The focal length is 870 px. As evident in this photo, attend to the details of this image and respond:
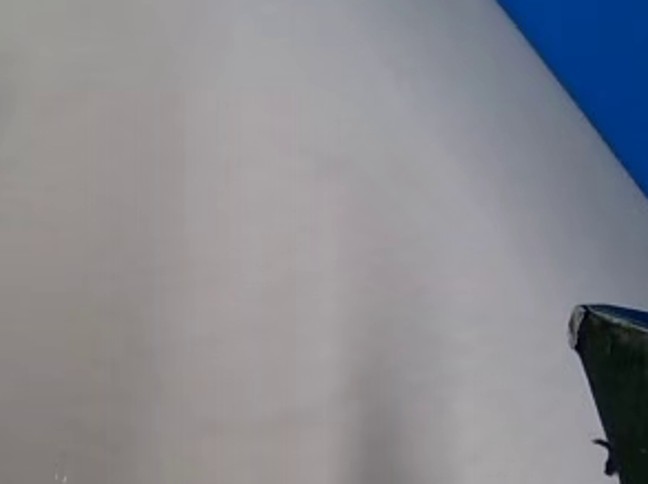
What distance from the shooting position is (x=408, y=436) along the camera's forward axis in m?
0.166

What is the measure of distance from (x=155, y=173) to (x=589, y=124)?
10.6 cm

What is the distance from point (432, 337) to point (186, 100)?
83mm

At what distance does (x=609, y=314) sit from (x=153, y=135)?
132 millimetres

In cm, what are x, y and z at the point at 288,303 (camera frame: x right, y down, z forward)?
(-0.8, 1.3, 18.2)

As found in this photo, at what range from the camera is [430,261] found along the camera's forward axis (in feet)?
0.628

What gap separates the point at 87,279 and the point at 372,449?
69mm

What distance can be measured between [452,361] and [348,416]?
25mm

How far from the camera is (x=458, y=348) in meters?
0.179

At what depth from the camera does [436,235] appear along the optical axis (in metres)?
0.196

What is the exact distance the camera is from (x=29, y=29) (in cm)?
21.9

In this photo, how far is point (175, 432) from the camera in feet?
0.532

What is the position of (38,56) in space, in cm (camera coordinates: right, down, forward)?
(-7.1, -4.7, 21.4)

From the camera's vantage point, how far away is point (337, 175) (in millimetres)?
202

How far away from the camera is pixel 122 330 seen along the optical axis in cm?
17.4

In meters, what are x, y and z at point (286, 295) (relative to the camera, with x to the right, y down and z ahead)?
(-0.008, 0.011, 0.183)

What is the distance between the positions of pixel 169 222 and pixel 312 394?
52 millimetres

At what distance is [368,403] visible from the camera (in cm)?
17.0
